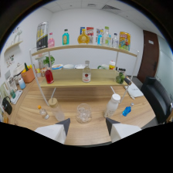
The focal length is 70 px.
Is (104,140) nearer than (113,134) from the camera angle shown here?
No

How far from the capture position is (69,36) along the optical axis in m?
0.274

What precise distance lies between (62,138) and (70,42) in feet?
6.906

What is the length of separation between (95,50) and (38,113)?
205.7 cm

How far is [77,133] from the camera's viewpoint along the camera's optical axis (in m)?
0.263

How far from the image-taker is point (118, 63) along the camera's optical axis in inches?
83.74

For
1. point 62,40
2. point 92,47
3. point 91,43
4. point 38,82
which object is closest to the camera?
point 92,47

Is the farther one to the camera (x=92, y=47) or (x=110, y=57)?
(x=110, y=57)

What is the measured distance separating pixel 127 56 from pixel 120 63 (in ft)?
1.280

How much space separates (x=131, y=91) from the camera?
1.627ft

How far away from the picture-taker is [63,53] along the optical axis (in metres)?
1.798

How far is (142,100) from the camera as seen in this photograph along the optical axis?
427 millimetres

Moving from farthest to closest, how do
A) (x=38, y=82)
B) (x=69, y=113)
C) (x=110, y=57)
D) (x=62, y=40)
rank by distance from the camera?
(x=110, y=57) → (x=38, y=82) → (x=69, y=113) → (x=62, y=40)

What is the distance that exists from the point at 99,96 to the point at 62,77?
28.3 centimetres

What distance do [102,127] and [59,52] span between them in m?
2.128

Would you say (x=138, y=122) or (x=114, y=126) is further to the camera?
(x=138, y=122)

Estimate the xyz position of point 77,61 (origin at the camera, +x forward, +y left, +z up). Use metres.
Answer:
(2.002, 0.280, 0.803)

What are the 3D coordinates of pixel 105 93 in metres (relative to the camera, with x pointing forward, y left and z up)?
(0.504, -0.145, -0.047)

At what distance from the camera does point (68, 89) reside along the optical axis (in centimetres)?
52.8

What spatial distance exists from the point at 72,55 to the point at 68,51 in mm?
194

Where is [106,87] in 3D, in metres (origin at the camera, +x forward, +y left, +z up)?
(0.559, -0.174, -0.006)

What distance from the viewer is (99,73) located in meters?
0.404

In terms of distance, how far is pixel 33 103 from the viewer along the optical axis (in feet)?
1.214
